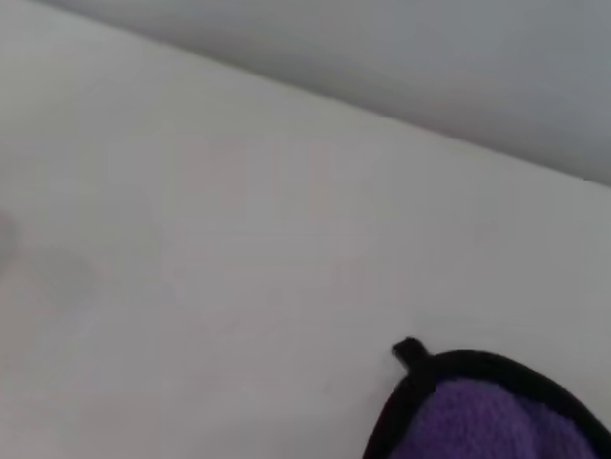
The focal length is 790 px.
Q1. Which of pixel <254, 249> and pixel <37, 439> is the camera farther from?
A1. My answer is pixel <254, 249>.

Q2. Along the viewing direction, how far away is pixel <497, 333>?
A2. Approximately 33.1 cm.

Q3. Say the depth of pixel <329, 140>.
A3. Roughly 41.5 cm from the viewpoint.

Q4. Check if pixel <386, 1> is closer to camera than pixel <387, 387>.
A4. no

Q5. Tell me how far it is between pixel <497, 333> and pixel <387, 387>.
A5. roughly 5.5 cm

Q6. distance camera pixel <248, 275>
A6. Pixel <248, 275> sits about 35.3 cm away.

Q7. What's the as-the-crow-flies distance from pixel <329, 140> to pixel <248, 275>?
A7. Best guess: 9.8 cm.

